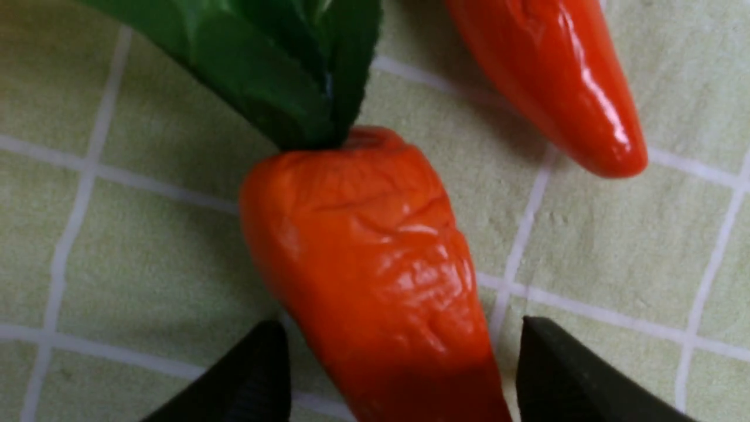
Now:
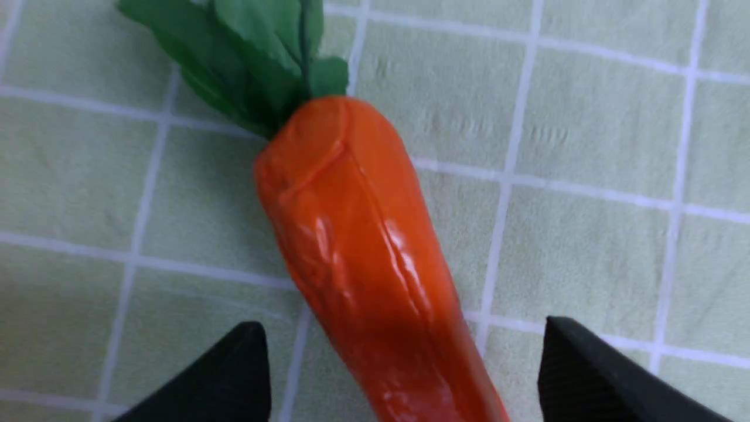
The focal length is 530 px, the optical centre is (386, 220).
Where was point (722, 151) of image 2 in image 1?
out of view
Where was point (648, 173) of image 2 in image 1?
out of view
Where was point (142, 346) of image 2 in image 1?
out of view
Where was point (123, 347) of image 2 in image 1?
out of view
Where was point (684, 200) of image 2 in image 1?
out of view
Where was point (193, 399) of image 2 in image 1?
on the gripper
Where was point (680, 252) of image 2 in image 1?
out of view
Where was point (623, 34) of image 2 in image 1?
out of view
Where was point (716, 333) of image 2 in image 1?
out of view
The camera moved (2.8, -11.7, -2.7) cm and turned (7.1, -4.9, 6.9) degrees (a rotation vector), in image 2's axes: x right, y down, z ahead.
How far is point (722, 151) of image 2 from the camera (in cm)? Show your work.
In image 1: out of view, so can't triangulate
Depth by eye ~ 16.1 cm
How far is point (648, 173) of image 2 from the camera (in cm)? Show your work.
In image 1: out of view, so can't triangulate
Depth by eye ~ 15.9 cm
